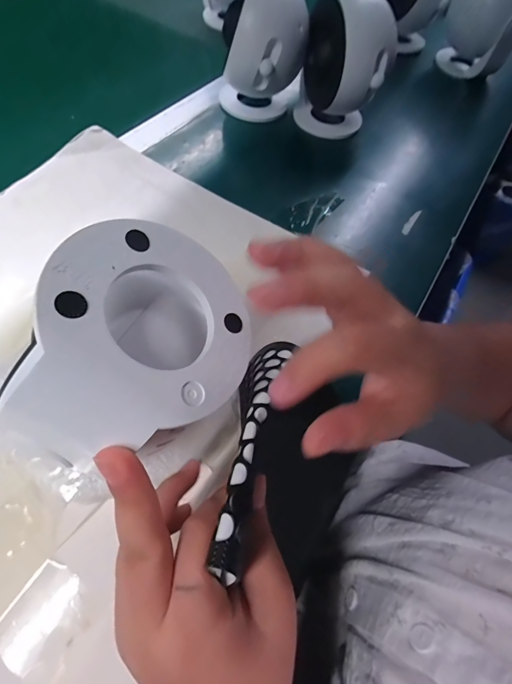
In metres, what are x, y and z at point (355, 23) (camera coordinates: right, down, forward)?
(0.100, -0.318, 0.327)

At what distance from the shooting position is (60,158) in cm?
35.7

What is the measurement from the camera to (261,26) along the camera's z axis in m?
0.347

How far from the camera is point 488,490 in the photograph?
0.208m

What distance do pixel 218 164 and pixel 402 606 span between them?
0.435 m

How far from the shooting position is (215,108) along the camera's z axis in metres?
0.438

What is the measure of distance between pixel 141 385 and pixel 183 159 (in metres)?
0.339

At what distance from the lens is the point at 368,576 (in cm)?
24.0

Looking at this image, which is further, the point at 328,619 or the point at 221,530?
the point at 328,619

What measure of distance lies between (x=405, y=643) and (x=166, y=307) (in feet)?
0.697

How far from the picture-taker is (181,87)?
473 mm

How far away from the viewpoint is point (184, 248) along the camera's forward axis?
0.165 metres

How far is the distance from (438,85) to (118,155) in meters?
0.525

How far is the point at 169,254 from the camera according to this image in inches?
6.31

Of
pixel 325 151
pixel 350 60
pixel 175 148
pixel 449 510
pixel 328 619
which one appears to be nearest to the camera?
pixel 449 510

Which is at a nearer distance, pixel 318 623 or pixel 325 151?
pixel 318 623

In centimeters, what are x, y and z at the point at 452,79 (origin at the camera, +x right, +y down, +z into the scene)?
(32.7, -43.7, 54.2)

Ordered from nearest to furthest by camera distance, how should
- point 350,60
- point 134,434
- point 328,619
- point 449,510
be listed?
point 134,434 → point 449,510 → point 328,619 → point 350,60

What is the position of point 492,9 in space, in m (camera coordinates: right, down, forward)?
(0.328, -0.461, 0.449)

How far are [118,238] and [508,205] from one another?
1.437 m

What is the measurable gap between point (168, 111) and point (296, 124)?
0.167 metres

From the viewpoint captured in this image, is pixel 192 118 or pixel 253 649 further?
pixel 192 118

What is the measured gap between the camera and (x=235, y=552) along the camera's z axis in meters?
0.136
